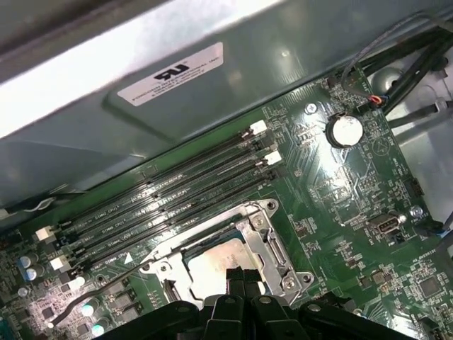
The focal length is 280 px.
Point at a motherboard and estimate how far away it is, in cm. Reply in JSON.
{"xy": [299, 191], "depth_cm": 19.1}
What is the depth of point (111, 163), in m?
0.17
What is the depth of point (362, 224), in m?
0.19
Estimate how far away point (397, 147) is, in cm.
19.2
